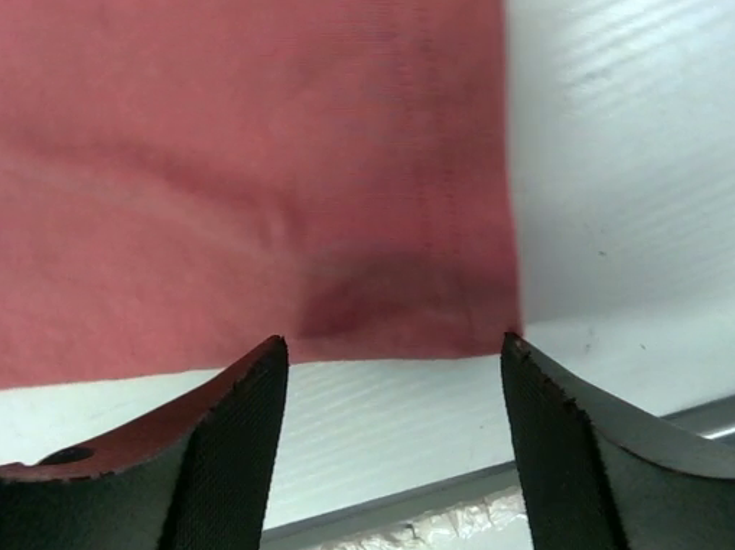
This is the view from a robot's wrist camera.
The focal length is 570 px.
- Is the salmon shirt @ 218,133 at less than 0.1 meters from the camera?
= no
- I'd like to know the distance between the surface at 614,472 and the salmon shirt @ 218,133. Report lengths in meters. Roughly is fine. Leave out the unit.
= 0.11
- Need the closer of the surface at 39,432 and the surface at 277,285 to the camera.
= surface at 277,285
